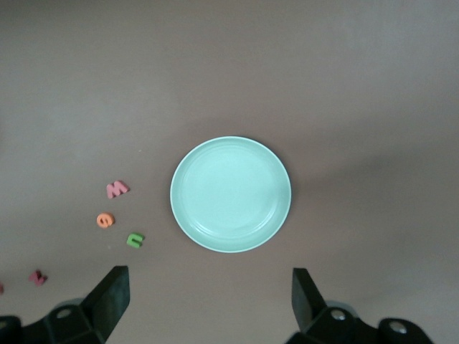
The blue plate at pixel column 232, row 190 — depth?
~47.5 cm
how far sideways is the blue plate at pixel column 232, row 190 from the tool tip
1.5 cm right
